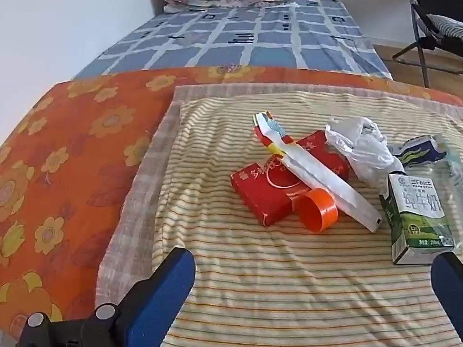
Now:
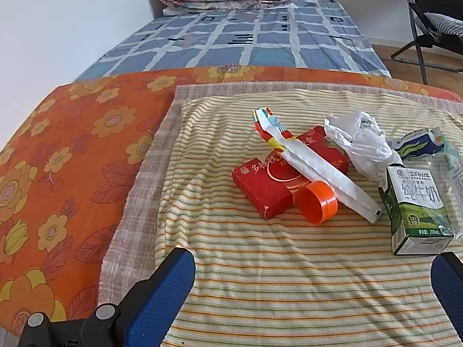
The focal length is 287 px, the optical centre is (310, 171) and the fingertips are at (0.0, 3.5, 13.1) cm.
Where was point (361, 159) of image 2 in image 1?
[362, 165]
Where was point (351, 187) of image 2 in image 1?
[351, 195]
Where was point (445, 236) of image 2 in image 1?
[446, 246]
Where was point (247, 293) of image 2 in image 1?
[245, 302]
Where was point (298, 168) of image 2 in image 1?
[298, 174]
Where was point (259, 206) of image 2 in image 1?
[258, 213]
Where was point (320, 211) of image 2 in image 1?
[319, 219]
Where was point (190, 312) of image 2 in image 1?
[188, 320]
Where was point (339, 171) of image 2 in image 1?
[339, 178]
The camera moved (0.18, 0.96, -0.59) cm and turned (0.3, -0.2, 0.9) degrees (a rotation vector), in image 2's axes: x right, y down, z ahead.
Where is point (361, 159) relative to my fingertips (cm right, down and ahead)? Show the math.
Match in image 1: (362, 165)
Lens distortion: small
Without the rotation = (362, 165) rotated by (-0.3, 0.2, -0.9) degrees = (363, 166)
Parallax in y = 166 - 159 = 7 px, too small to triangulate
Depth ≈ 36.2 cm
Right of the camera = (x - centre x) · depth / focal length = (361 - 310) · 36.2 / 287 = 6.4 cm
Down from the camera = (y - centre y) · depth / focal length = (159 - 171) · 36.2 / 287 = -1.5 cm
Offset = (right, down, depth) - fingertips = (6.4, -1.5, 36.2) - (0.0, 3.5, 13.1) = (6.4, -5.0, 23.1) cm
Between the fingers? no
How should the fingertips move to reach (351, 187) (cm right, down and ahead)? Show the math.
Match in image 1: (351, 195)
Lens distortion: small
Without the rotation = (351, 195) rotated by (-0.3, 0.2, -0.9) degrees = (352, 196)
Parallax in y = 196 - 187 = 9 px, too small to triangulate
Depth ≈ 34.5 cm
Right of the camera = (x - centre x) · depth / focal length = (351 - 310) · 34.5 / 287 = 4.9 cm
Down from the camera = (y - centre y) · depth / focal length = (187 - 171) · 34.5 / 287 = 1.9 cm
Offset = (right, down, depth) - fingertips = (4.9, 1.9, 34.5) - (0.0, 3.5, 13.1) = (4.9, -1.6, 21.4) cm
Between the fingers? no
